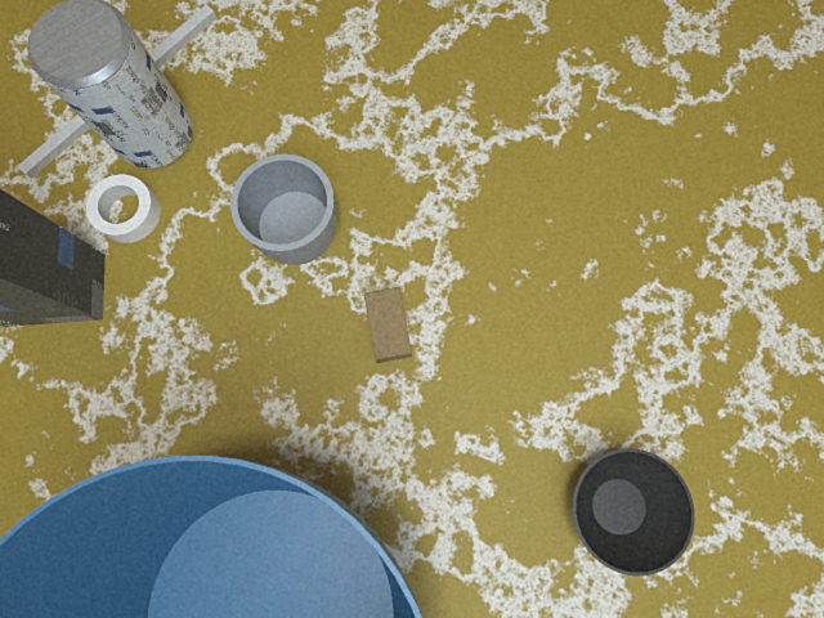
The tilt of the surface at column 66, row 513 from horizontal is 85 degrees.
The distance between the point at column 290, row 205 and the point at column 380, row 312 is 11.8 cm.
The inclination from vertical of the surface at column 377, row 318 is 90 degrees.
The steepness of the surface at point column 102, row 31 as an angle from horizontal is 0 degrees.
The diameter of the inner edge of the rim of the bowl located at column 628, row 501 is 7.6 cm.
